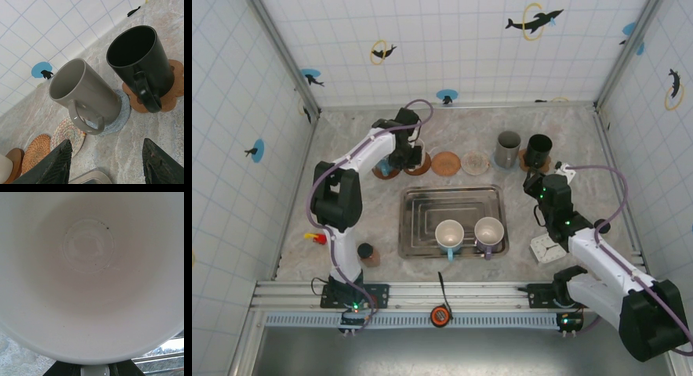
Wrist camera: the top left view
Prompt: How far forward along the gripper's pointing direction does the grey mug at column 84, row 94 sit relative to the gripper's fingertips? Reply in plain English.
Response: Estimated 127 mm.

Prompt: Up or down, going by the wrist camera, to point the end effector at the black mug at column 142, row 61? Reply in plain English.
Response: In the picture, up.

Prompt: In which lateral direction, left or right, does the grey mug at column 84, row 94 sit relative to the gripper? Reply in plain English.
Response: Hmm, left.

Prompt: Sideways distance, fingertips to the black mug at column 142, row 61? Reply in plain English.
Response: Roughly 46 mm to the right.

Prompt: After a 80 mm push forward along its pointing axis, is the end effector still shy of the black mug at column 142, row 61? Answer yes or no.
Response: Yes

